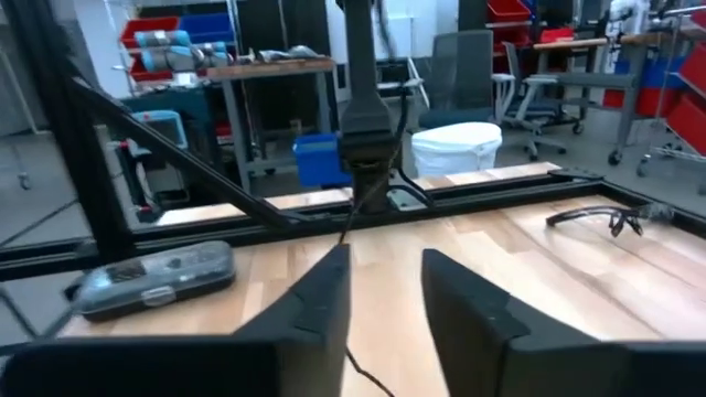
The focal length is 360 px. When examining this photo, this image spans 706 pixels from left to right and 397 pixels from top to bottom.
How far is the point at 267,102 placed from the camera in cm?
314.9

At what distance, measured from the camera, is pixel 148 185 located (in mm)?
2280

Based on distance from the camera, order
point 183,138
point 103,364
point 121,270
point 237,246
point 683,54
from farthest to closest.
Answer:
1. point 683,54
2. point 183,138
3. point 237,246
4. point 121,270
5. point 103,364

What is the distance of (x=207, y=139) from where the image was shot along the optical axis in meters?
2.200

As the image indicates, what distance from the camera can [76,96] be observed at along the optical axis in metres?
0.402

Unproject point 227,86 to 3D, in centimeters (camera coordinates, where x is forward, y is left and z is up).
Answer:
(210.4, 75.1, 67.2)

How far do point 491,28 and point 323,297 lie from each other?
15.374ft

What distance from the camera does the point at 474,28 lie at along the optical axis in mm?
4037

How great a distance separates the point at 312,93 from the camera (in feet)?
10.047

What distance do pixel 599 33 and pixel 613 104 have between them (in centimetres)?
67.7

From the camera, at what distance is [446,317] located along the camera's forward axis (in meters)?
0.081

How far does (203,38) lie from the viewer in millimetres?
3491

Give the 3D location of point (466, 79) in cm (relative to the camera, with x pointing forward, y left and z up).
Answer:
(274.1, -85.7, 92.6)

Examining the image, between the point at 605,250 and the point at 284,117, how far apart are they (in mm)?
3060

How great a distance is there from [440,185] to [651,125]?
3.160m

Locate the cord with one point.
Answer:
(353, 210)

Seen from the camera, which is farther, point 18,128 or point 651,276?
point 18,128

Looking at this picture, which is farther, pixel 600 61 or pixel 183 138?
pixel 600 61
